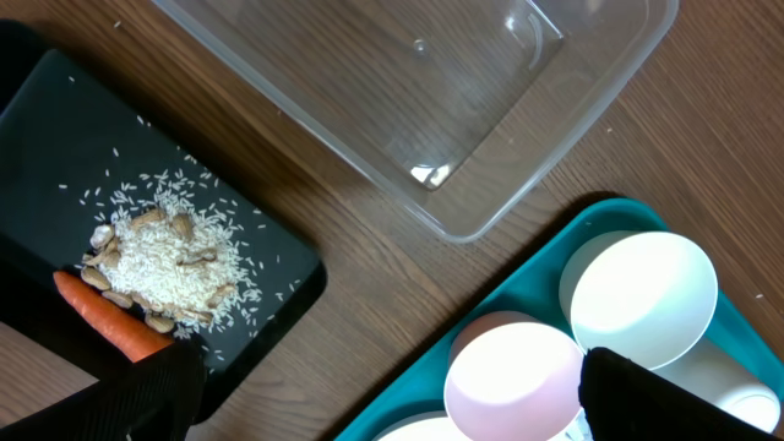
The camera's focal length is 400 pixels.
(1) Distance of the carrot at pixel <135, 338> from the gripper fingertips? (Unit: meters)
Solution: Approx. 0.306 m.
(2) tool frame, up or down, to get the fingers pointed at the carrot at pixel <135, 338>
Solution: Down.
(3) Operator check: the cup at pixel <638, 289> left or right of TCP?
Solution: Right.
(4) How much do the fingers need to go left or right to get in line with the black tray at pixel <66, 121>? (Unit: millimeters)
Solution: Left: 240 mm.
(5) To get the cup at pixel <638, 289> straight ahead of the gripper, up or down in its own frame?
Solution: Down.
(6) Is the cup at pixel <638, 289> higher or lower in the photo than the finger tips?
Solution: Higher.
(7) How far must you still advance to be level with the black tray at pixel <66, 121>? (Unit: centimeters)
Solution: Approx. 22.0 cm.
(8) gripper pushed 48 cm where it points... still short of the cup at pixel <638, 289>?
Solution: No.
